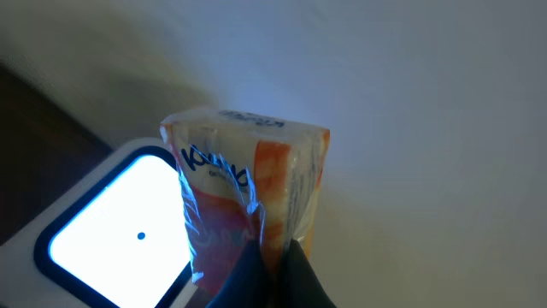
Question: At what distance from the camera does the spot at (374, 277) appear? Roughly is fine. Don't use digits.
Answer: Twenty-five centimetres.

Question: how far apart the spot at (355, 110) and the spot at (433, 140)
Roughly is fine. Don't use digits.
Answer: Five centimetres.

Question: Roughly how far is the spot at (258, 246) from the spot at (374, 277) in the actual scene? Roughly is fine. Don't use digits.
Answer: Twenty-one centimetres.

